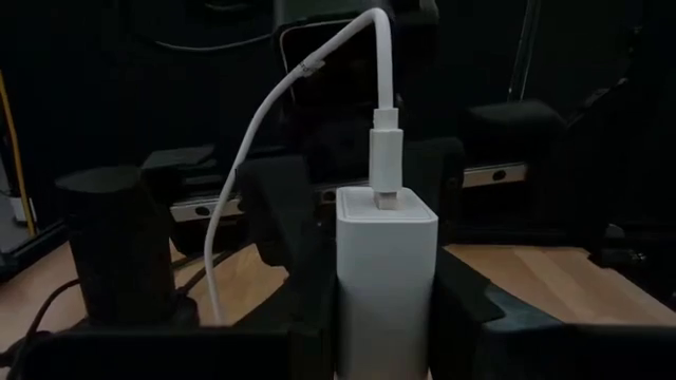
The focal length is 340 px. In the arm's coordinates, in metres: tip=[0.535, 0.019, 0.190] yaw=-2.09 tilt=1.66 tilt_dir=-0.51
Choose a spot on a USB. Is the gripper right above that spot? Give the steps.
USB: at (386, 158)
Spot straight below the gripper: (372, 252)
Gap right in the picture ~ 0.000 m
Gap up in the picture ~ -0.017 m (measured parallel to the ground, though from here the point appears above the landing spot)
Picture right, in the arm's axes = (cos(yaw), sin(yaw)) = (cos(-2.09), sin(-2.09)) = (-0.496, -0.868)
Picture up, in the arm's axes = (-sin(yaw), cos(yaw)) = (0.868, -0.496)
Move = gap right * picture right + gap up * picture up = 0.000 * (-0.496, -0.868) + (-0.017) * (0.868, -0.496) = (-0.015, 0.008) m
Goal = tip + move = (0.535, 0.019) + (-0.015, 0.008) = (0.520, 0.027) m
Distance to move = sqrt((-0.015)**2 + 0.008**2) = 0.017 m
Lined up (within 0.02 m)? 0.017 < 0.02, so yes
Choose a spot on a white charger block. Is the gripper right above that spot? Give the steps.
White charger block: at (386, 280)
Spot straight below the gripper: (372, 252)
Gap right in the picture ~ 0.000 m
Gap up in the picture ~ -0.031 m
Picture right, in the arm's axes = (cos(yaw), sin(yaw)) = (cos(-2.09), sin(-2.09)) = (-0.496, -0.868)
Picture up, in the arm's axes = (-sin(yaw), cos(yaw)) = (0.868, -0.496)
Move = gap right * picture right + gap up * picture up = 0.000 * (-0.496, -0.868) + (-0.031) * (0.868, -0.496) = (-0.027, 0.015) m
Goal = tip + move = (0.535, 0.019) + (-0.027, 0.015) = (0.508, 0.034) m
Distance to move = sqrt((-0.027)**2 + 0.015**2) = 0.031 m
Lined up (within 0.02 m)? 0.031 >= 0.02, so no
